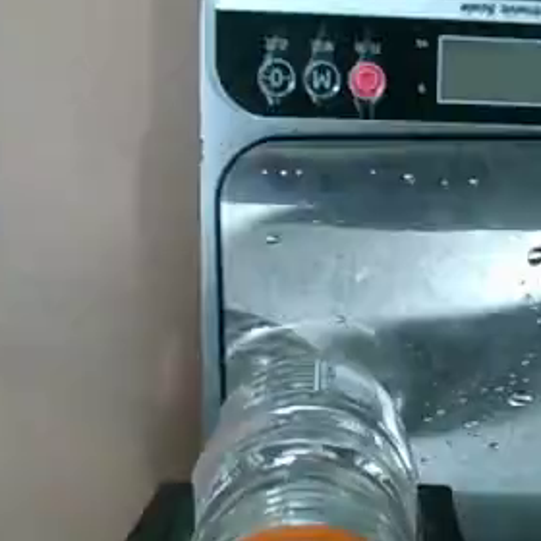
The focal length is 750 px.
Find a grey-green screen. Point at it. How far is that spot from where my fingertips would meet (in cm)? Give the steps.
Where the fingertips would meet: pixel (307, 520), depth ≈ 15.6 cm
Grey-green screen: pixel (518, 70), depth ≈ 24.4 cm
Forward = object depth − fingertip depth = 24.4 − 15.6 = 8.8 cm
Right of the fingertips ≈ 6.4 cm
Down from the fingertips ≈ -11.8 cm
Straight-line distance = √(forward² + right² + down²) = √(8.8² + 6.4² + (-11.8)²) = 16.1 cm
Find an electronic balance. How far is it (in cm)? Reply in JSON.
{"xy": [540, 325], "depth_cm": 24.4}
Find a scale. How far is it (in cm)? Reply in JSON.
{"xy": [422, 269], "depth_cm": 24.0}
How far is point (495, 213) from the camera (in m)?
0.240
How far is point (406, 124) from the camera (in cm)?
24.3
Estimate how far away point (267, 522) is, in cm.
13.6
